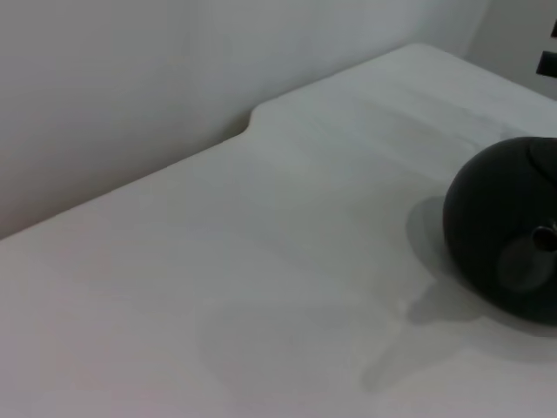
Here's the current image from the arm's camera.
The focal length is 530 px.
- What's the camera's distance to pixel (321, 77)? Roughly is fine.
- approximately 56 cm
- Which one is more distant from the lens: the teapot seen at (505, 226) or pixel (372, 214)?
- pixel (372, 214)
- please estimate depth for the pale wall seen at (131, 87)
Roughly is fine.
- approximately 35 cm
